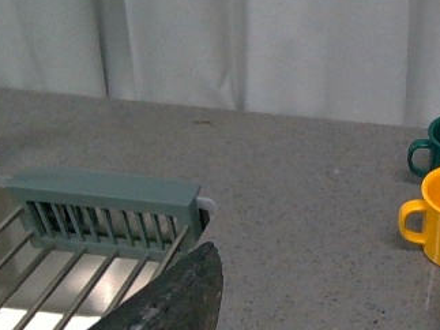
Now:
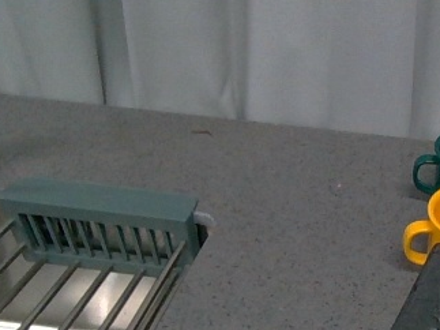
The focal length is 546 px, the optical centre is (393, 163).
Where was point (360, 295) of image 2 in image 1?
[357, 272]
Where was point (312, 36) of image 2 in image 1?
[309, 27]
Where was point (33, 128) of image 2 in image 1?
[38, 121]
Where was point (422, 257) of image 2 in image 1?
[417, 235]
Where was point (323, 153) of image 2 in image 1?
[321, 141]
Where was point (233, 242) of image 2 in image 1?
[235, 224]
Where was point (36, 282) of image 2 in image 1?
[43, 269]
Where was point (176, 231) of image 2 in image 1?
[179, 215]
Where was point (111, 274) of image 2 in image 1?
[116, 260]
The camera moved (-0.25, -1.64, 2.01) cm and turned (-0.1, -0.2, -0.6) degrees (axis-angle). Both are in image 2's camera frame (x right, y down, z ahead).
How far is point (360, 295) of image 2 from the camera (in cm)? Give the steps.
Same point in image 1: (357, 272)
Lens distortion: small
Without the rotation = (357, 272) rotated by (0.1, 0.2, 0.6) degrees = (358, 271)
Disparity in y = 271 - 295 = -24 px
Pixels from centre = 271 - 163 = 108 px
Depth = (focal length · move down - pixels from centre · move ahead) / disparity = (546 · (-1.64) - 108 · 2.01) / (-24) = (-895.44 - 217.08) / (-24) = -1112.52 / (-24) = 46.4 cm
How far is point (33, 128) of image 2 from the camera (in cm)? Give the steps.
Same point in image 1: (38, 121)
Lens distortion: too large to triangulate
Depth ≈ 65.7 cm
